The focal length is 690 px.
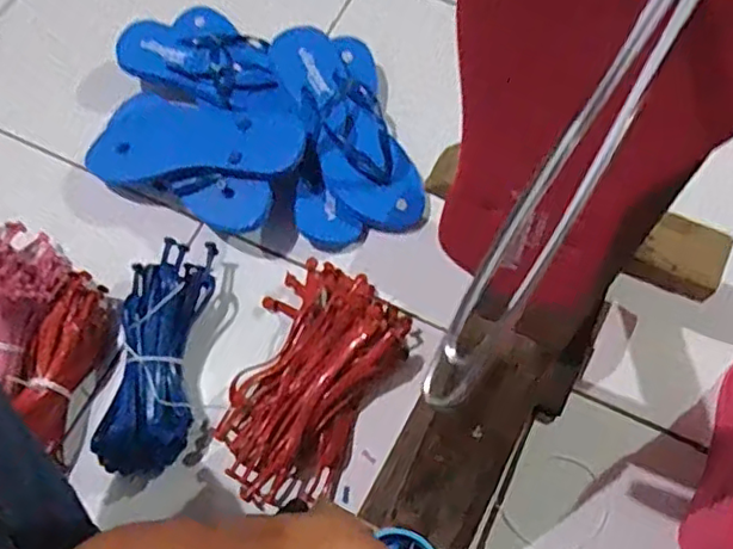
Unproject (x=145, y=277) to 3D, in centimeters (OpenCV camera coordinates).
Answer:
(-22.1, 0.3, 68.4)

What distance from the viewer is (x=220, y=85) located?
76.0 cm

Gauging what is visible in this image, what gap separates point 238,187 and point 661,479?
0.489 m

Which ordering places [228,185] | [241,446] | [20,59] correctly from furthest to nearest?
[20,59] → [228,185] → [241,446]

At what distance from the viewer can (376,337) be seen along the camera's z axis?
64.2 centimetres

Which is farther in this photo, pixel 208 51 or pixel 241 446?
pixel 208 51

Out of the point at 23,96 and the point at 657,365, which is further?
the point at 23,96

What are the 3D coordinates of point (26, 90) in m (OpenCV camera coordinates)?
(-0.482, -0.262, 0.974)

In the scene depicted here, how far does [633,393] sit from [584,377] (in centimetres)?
4.8

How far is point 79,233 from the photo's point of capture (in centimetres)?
75.0

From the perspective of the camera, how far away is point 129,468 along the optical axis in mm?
630

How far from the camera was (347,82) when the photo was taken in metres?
0.743

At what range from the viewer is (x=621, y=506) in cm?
62.0

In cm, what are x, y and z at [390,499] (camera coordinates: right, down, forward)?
(2.1, 18.9, 57.7)

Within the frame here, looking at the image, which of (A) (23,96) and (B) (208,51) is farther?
(A) (23,96)

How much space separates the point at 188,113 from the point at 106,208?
0.450 ft

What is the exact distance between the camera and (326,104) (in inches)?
28.46

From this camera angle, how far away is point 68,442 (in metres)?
0.665

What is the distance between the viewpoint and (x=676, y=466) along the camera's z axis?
0.630 meters

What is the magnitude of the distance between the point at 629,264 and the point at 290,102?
39.2 cm

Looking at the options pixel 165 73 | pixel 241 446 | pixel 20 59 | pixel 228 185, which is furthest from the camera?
pixel 20 59

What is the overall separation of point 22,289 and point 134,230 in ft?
0.503

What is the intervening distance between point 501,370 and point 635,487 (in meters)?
0.239
